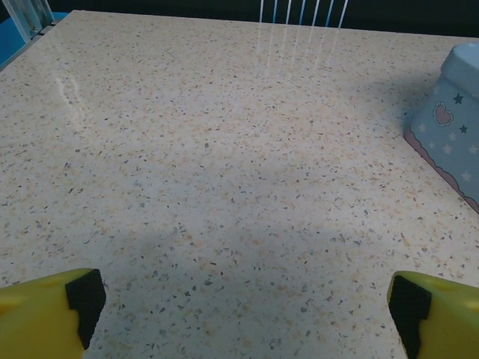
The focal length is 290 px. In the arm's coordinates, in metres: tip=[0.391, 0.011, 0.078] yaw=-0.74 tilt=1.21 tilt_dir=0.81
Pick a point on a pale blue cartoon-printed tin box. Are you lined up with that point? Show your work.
Pale blue cartoon-printed tin box: at (443, 131)
Where the gripper would land if lowered vertically: (235, 339)
Gap right in the picture ≈ 0.145 m
Gap up in the picture ≈ 0.130 m
Picture right, in the arm's axes = (cos(yaw), sin(yaw)) = (cos(-0.74), sin(-0.74)) = (0.738, -0.674)
Picture up, in the arm's axes = (-sin(yaw), cos(yaw)) = (0.674, 0.738)
Move = gap right × picture right + gap up × picture up = 0.145 × (0.738, -0.674) + 0.130 × (0.674, 0.738) = (0.195, -0.002) m
Target = tip + move = (0.391, 0.011) + (0.195, -0.002) = (0.586, 0.009) m
Length of the move = √(0.195² + (-0.002)²) = 0.195 m
Lined up (within 0.02 m)? 0.195 ≥ 0.02, so no
